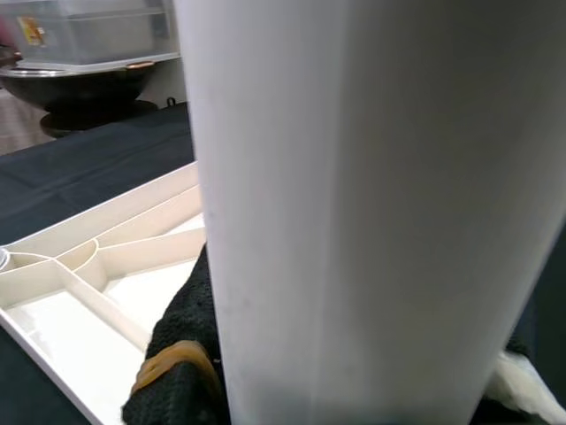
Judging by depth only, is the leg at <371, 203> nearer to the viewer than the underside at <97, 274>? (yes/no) yes
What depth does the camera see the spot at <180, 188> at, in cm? 32.2 cm
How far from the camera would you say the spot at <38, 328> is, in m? 0.205 m
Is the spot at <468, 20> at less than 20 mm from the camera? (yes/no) no
